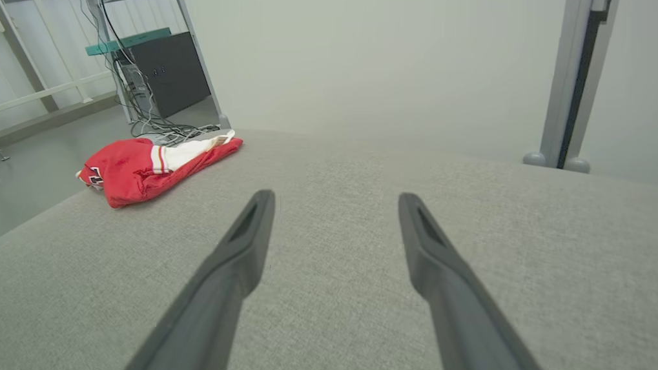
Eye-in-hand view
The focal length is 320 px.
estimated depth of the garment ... 0.42 m
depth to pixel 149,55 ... 1.91 m
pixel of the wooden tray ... No wooden tray visible
